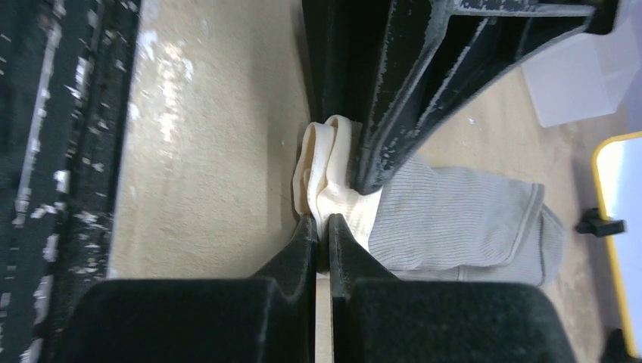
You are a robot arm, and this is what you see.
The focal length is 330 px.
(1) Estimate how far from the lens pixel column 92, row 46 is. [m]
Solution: It's roughly 0.113 metres from the lens.
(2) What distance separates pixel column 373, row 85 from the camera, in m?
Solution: It's 0.119 metres away.
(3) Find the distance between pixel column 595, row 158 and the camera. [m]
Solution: Depth: 0.349 metres.
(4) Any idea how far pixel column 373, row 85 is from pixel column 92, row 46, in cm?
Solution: Roughly 9.9 centimetres.
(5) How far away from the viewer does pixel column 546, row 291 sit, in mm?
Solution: It's about 301 millimetres away.
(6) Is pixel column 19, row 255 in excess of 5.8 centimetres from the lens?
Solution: Yes
